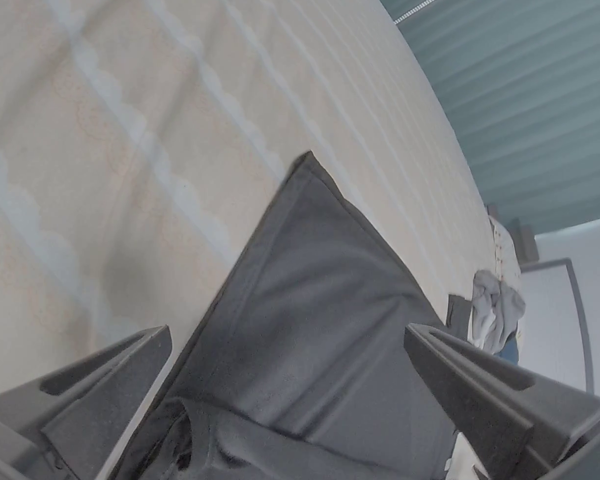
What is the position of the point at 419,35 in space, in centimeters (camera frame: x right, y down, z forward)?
(68.0, -109.2, 105.7)

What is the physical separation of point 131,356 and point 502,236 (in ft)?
5.490

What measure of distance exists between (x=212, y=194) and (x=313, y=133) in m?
0.133

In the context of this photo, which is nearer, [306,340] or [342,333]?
[306,340]

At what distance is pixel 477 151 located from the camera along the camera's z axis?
135.9cm

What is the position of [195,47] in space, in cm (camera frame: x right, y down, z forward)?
(-7.9, -14.6, 15.1)

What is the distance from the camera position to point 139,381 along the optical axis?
0.071 m

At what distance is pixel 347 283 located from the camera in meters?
0.217

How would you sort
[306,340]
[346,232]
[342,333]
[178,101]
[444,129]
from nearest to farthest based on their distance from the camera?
1. [178,101]
2. [306,340]
3. [342,333]
4. [346,232]
5. [444,129]

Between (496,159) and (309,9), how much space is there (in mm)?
1627

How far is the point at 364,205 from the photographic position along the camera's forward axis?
0.916 feet

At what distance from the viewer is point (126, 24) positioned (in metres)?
0.113

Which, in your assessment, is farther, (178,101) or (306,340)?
(306,340)

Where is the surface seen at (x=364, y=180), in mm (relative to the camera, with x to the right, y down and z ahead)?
(77, -70, 291)

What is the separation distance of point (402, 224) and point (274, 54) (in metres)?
0.269

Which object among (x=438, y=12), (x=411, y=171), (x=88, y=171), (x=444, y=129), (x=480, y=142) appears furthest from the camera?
(x=480, y=142)

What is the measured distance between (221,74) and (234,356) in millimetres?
200

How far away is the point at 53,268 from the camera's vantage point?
8.7cm

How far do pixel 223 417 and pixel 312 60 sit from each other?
1.144ft

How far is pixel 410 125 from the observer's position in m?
0.482

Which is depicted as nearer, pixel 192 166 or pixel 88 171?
pixel 88 171

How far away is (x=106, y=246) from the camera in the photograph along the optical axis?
0.105m

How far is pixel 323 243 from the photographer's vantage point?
0.685 ft
